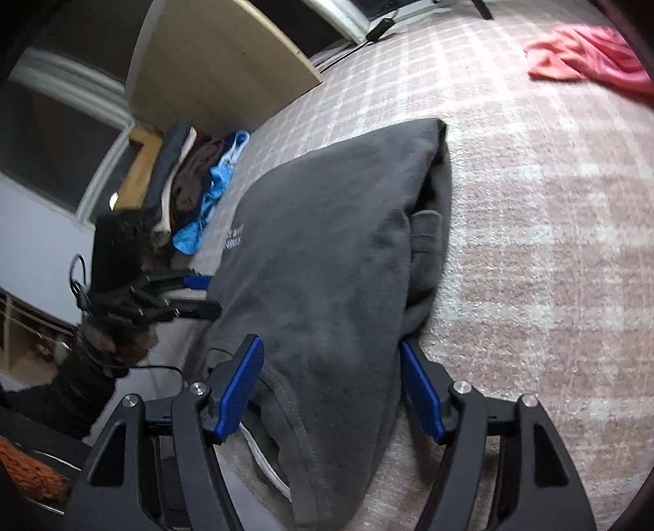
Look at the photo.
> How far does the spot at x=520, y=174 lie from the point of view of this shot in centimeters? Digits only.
10.9
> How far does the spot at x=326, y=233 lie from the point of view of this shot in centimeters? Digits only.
15.7
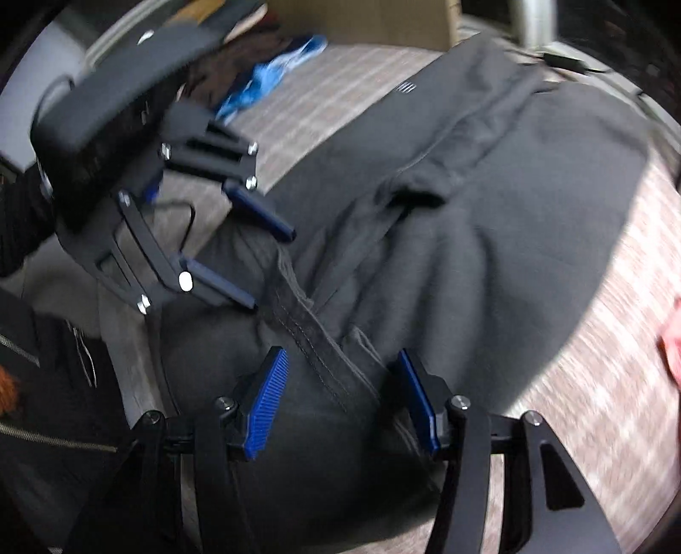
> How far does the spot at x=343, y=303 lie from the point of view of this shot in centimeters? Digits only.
13.6
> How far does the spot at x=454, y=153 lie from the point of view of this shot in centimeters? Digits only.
14.4
